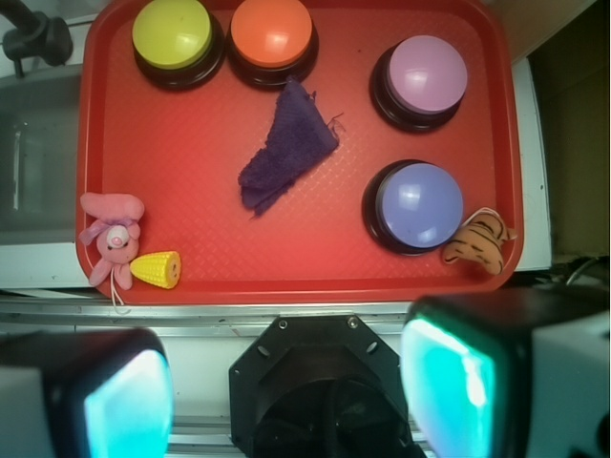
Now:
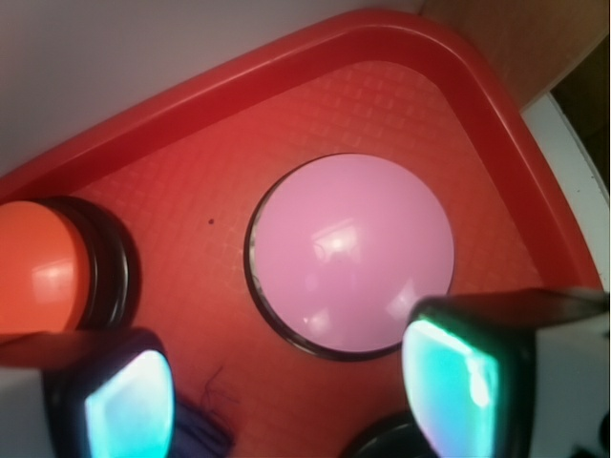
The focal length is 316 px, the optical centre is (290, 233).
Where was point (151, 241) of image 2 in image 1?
[327, 50]
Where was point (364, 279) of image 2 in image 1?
[427, 83]
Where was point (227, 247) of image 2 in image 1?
[362, 66]
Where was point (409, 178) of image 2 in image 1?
[455, 58]
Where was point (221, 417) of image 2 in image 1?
[334, 135]
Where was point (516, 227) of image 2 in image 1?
[488, 111]
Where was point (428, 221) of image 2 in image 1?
[456, 74]
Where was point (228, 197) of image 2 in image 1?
[370, 45]
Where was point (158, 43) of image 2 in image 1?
out of view
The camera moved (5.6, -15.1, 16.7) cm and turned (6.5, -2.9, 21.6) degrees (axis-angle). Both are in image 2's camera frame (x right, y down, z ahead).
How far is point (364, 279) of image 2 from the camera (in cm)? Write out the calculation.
In image 1: (427, 83)
Lens distortion: small
Corrected for the turn = (427, 83) rotated by (-6.5, 2.9, -21.6) degrees = (381, 81)
Disparity in y = 81 - 279 = -198 px
Pixels from centre = 81 - 233 = -152 px
Depth = (focal length * move down - pixels from centre * move ahead) / disparity = (316 * (-15.1) - (-152) * 16.7) / (-198) = (-4771.6 - (-2538.4)) / (-198) = -2233.2 / (-198) = 11.3 cm
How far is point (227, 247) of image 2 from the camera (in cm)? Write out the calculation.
In image 1: (362, 66)
Lens distortion: small
Corrected for the turn = (362, 66) rotated by (-6.5, 2.9, -21.6) degrees = (317, 91)
Disparity in y = 91 - 247 = -156 px
Pixels from centre = 91 - 233 = -142 px
Depth = (focal length * move down - pixels from centre * move ahead) / disparity = (316 * (-15.1) - (-142) * 16.7) / (-156) = (-4771.6 - (-2371.4)) / (-156) = -2400.2 / (-156) = 15.4 cm
